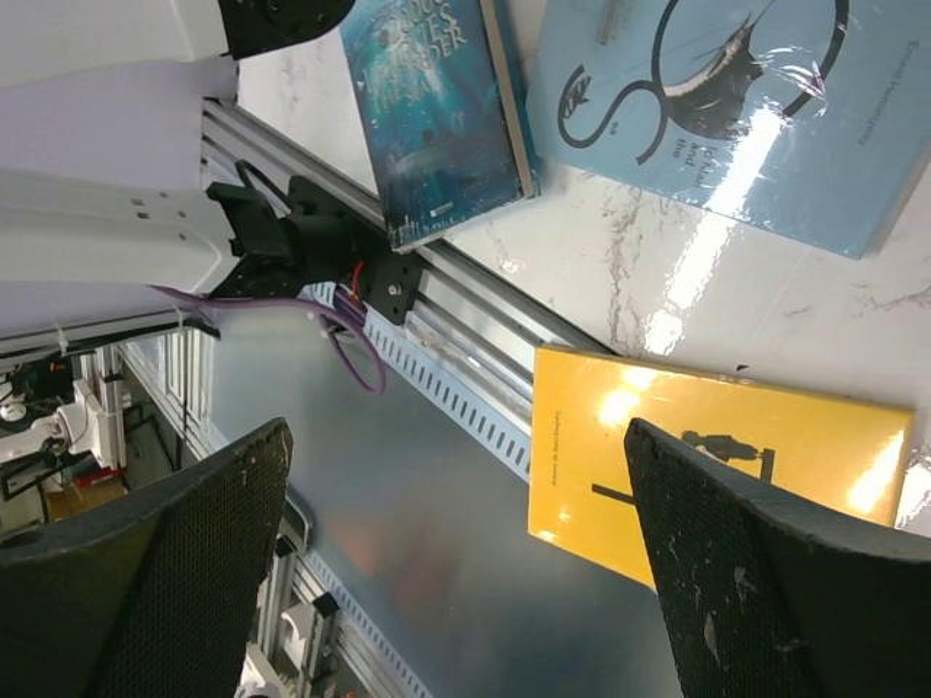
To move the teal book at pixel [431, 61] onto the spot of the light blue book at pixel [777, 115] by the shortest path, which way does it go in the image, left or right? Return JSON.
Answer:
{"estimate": "right"}
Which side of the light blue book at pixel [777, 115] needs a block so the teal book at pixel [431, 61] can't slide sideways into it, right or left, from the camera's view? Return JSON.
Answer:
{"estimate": "left"}
